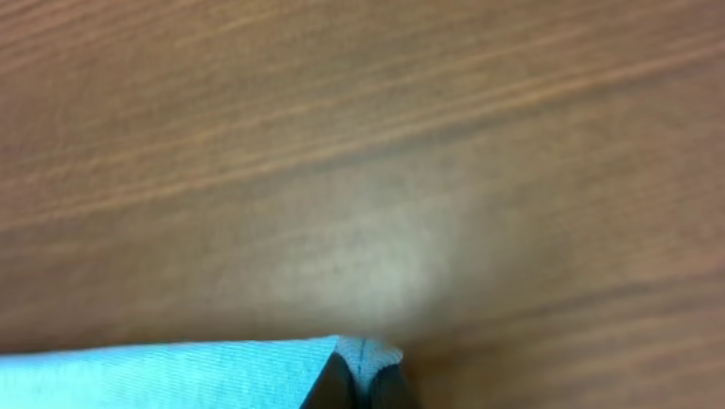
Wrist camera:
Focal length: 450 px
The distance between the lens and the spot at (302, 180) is 202 millimeters.
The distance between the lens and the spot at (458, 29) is 209 millimeters.
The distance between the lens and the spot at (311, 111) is 209 millimeters.
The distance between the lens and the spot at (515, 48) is 204 millimeters.
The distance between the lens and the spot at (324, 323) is 186 millimeters.
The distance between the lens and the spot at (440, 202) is 192 millimeters.
